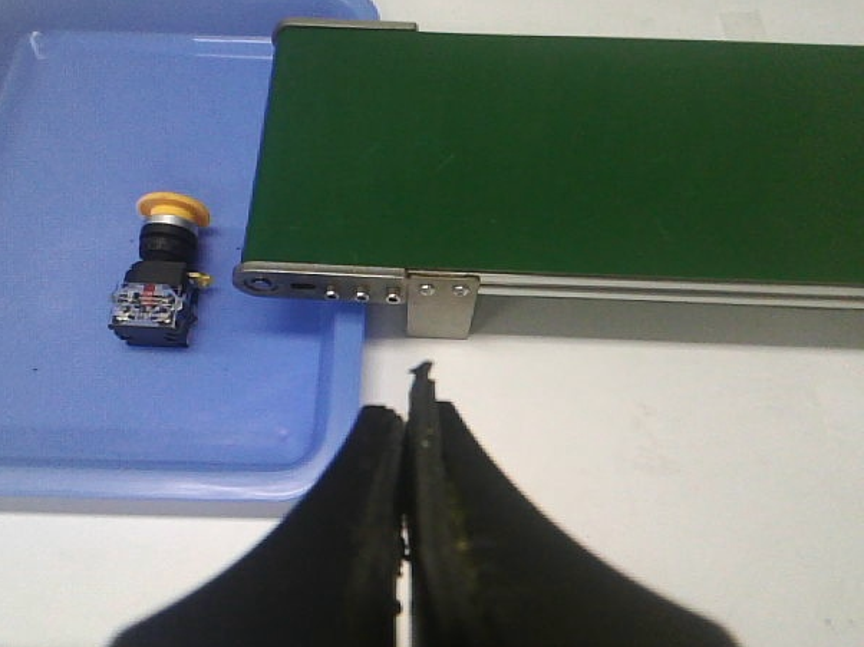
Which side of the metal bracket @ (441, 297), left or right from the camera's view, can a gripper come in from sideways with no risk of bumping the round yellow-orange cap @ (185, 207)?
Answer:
right
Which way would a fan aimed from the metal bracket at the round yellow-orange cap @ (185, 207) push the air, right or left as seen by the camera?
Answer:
left
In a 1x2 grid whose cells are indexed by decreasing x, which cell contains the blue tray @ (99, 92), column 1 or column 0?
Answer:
column 1
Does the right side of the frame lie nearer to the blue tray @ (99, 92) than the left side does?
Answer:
no
